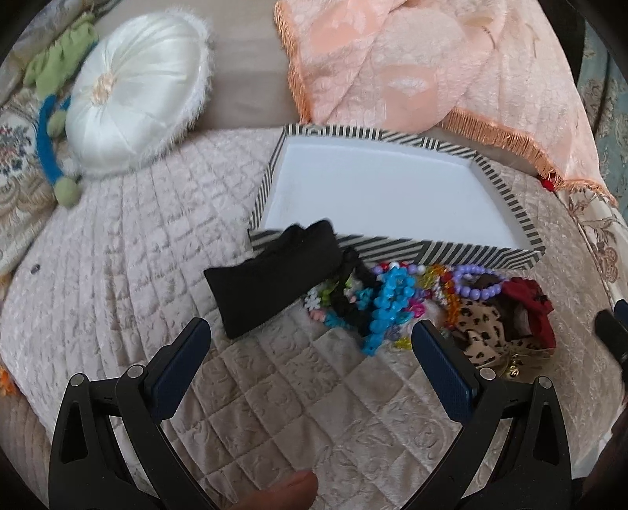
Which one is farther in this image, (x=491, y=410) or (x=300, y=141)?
(x=300, y=141)

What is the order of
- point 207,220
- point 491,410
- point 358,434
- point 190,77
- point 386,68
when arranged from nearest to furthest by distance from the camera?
point 491,410 < point 358,434 < point 207,220 < point 190,77 < point 386,68

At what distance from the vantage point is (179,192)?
0.287 metres

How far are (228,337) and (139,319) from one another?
0.093 m

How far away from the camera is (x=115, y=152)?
0.294 meters

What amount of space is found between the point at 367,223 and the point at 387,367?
0.465 feet

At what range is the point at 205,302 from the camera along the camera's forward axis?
0.186 m

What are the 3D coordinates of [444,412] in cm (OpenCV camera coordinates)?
(9.5, 11.0, 12.7)

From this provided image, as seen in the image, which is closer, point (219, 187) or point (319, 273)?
point (319, 273)

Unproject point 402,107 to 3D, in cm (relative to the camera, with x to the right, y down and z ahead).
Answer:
(16.6, -27.1, 35.3)

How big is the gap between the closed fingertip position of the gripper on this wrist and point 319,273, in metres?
0.047

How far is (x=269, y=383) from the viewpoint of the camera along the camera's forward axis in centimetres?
14.5

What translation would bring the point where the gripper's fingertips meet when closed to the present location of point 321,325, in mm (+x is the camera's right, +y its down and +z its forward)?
(8, 16, 45)

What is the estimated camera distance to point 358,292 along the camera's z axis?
0.184m

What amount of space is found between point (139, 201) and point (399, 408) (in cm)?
38.5

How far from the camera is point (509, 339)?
138 millimetres

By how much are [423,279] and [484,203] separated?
0.202m

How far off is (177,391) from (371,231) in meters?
0.210

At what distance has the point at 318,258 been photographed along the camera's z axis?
6.59 inches

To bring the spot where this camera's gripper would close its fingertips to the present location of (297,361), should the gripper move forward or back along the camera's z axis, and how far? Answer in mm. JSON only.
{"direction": "forward", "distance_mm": 26}

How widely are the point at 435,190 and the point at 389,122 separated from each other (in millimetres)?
184

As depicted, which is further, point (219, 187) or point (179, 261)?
point (219, 187)

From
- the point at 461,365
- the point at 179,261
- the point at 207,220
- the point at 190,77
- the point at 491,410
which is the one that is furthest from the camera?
the point at 190,77

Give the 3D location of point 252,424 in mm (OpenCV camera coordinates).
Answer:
(-38, 107, 125)

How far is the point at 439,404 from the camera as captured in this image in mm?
131

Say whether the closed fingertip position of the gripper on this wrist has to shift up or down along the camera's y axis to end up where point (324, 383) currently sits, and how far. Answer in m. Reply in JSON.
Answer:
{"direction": "down", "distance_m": 0.049}

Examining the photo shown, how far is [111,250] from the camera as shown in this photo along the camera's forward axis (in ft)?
0.708
